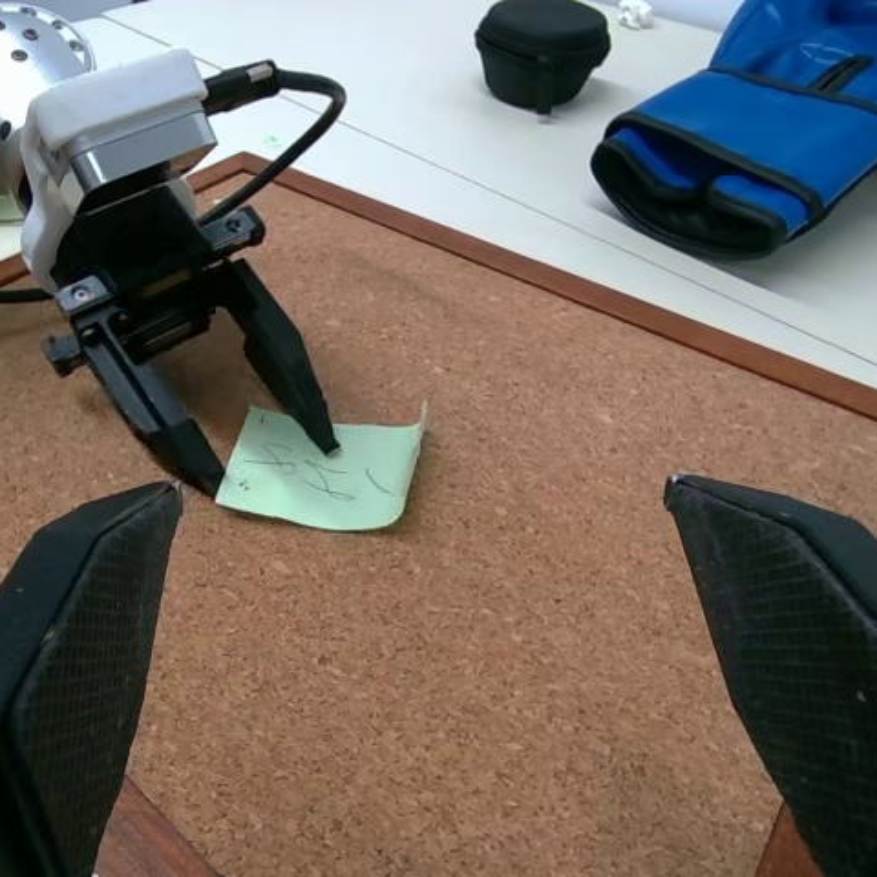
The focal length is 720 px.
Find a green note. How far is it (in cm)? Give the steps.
Location: (327, 468)
Edge pixels: (225, 466), (415, 466)
Span in pixels = 415 − 225 = 190 px
Real span ≈ 6.6 cm
Depth = focal length × real span ÷ span in pixels = 720 × 6.6 ÷ 190 = 25.0 cm
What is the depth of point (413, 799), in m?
0.17
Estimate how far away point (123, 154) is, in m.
0.20
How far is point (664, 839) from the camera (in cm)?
16.6
